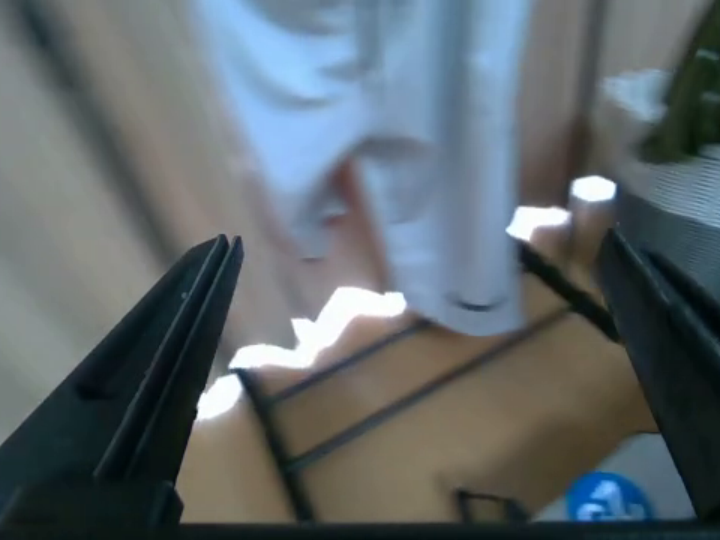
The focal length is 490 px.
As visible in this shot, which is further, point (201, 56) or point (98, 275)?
point (98, 275)

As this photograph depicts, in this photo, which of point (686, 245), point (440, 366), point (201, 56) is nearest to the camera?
point (201, 56)

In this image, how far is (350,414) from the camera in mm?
1031

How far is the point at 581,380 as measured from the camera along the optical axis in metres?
0.996

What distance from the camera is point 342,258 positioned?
111.9 centimetres

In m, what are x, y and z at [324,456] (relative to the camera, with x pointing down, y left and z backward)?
(0.372, 0.073, -0.978)

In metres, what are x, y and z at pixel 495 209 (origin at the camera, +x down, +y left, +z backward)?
(-0.080, -0.175, -0.634)

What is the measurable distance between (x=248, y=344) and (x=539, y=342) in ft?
2.179

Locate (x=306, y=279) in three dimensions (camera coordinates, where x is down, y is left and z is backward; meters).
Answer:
(0.021, 0.121, -1.085)

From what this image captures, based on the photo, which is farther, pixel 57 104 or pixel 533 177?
pixel 533 177

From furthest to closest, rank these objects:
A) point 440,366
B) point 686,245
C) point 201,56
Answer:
point 440,366, point 686,245, point 201,56

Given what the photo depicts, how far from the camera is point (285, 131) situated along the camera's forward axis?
2.320 feet

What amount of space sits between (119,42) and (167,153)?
0.581ft

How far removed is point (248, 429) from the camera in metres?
1.062

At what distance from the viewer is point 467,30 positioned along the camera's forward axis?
1.635 ft

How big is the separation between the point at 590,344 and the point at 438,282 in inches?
17.92

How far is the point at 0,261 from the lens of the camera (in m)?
0.770

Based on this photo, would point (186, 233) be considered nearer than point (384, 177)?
No

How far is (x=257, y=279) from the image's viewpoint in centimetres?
100.2

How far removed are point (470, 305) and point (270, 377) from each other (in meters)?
0.547

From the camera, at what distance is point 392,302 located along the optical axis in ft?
3.983

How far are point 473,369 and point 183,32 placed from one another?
820 millimetres

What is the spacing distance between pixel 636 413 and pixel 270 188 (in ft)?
2.645
